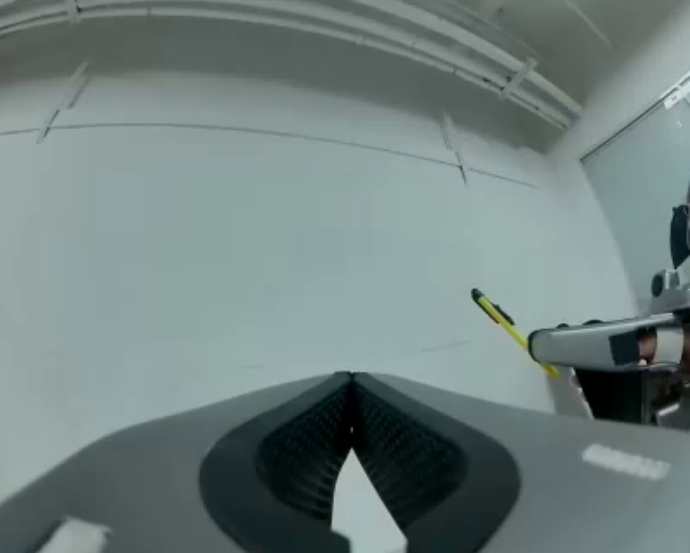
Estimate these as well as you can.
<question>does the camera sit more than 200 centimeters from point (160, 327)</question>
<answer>no</answer>
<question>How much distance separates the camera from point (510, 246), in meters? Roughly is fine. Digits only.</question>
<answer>1.44</answer>
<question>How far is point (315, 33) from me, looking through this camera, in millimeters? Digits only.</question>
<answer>1510</answer>
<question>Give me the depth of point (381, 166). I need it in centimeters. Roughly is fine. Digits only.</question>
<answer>128</answer>
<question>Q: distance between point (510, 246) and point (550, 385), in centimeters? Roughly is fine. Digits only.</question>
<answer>87</answer>
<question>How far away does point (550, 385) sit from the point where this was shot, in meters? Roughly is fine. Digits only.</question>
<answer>1.26</answer>
